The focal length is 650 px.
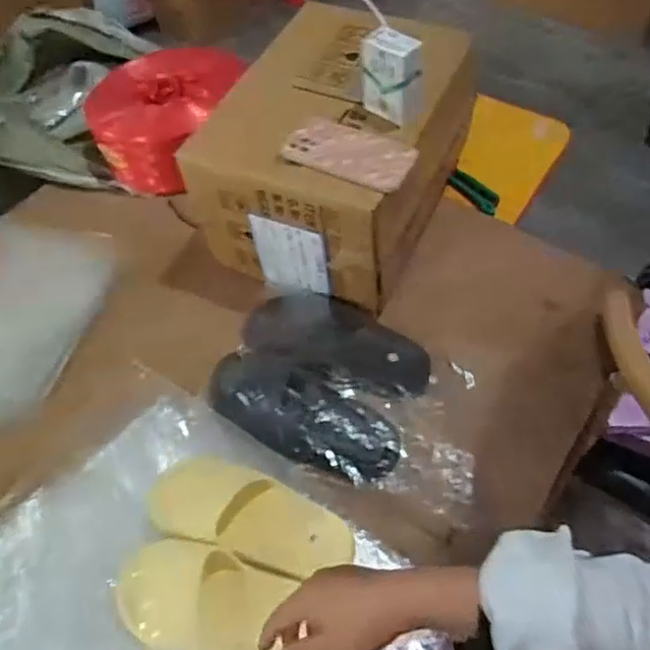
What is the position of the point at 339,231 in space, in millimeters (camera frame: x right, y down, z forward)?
(18, -116, 783)

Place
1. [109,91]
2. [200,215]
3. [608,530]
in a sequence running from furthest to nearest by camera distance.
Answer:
[608,530] > [109,91] > [200,215]

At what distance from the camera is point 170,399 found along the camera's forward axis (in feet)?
2.83

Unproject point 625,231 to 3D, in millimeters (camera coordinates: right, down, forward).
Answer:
(811, -255, 1704)

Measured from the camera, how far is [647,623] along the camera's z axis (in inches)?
15.81

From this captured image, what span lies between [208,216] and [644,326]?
66.8 centimetres

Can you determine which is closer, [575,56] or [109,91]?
[109,91]

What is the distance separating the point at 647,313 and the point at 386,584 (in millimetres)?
689

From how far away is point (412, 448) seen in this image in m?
0.77

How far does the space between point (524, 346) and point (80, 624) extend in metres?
0.66

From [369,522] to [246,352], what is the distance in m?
0.28

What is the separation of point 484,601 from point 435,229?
67.7 cm

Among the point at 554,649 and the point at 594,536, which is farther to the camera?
the point at 594,536

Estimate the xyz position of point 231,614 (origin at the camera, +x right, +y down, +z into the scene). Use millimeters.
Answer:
(-95, 295, 705)

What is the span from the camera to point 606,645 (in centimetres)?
41.3

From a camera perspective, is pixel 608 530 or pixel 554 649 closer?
pixel 554 649

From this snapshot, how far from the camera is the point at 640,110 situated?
1.79 m

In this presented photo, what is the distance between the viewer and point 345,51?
2.940ft

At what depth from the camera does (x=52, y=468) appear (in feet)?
2.71

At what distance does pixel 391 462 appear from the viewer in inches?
30.59

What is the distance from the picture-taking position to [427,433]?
794mm

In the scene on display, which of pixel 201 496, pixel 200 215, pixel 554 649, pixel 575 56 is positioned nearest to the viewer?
pixel 554 649

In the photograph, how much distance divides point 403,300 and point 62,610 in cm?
63.3
